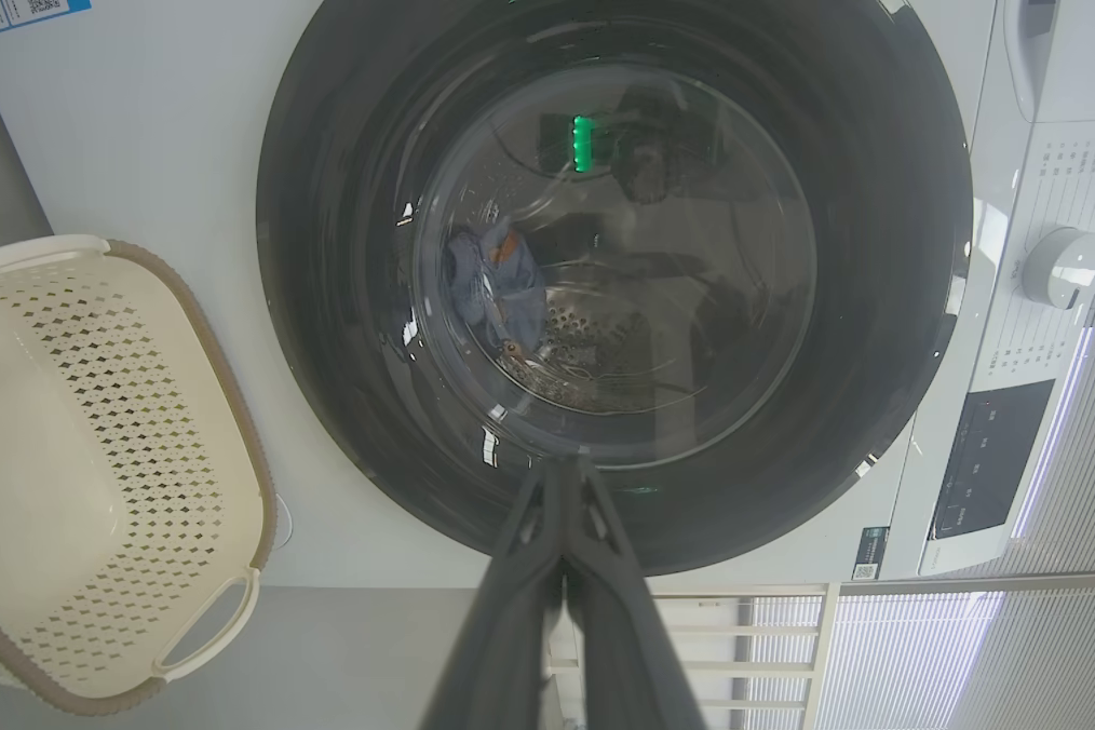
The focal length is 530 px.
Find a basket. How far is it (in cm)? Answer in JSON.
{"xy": [81, 503], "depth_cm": 44.3}
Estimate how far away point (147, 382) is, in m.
0.436
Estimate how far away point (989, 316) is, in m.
0.397
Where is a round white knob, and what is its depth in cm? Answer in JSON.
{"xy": [1069, 257], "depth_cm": 36.7}
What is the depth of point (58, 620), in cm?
39.1
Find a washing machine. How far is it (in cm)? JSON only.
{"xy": [627, 233], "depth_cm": 39.6}
